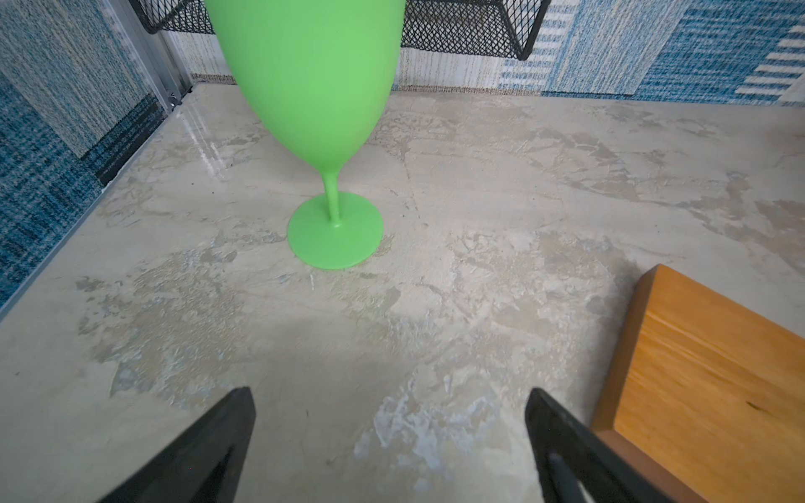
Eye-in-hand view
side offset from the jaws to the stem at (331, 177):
3.3 cm to the left
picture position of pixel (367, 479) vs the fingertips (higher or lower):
lower
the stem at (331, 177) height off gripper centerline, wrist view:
4.2 cm up
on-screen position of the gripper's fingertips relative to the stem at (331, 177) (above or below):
below
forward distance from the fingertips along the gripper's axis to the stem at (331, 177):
11.7 cm
